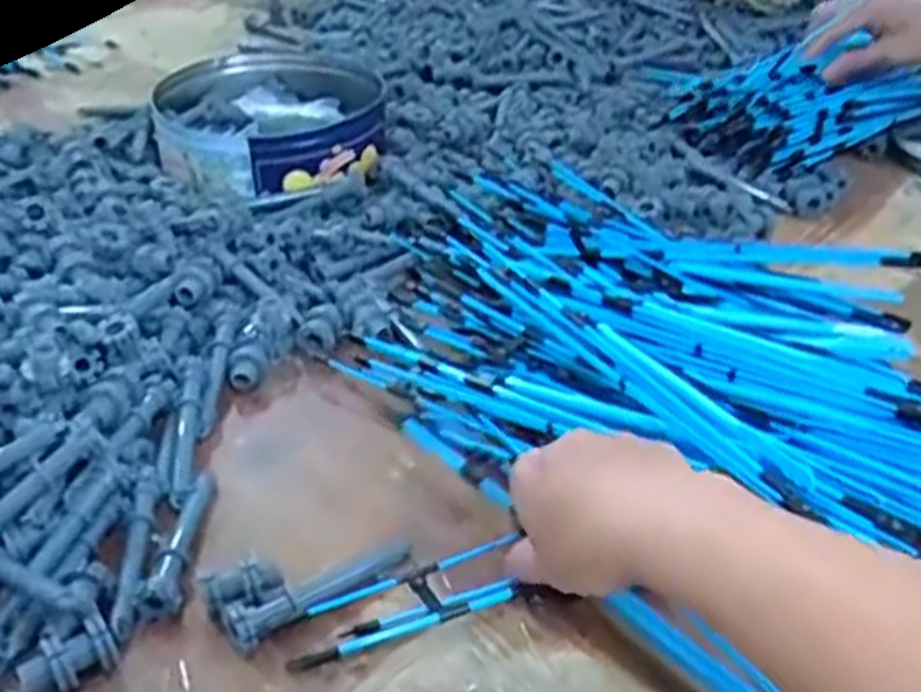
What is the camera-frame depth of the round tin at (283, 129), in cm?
80.6
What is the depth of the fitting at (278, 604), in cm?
44.2
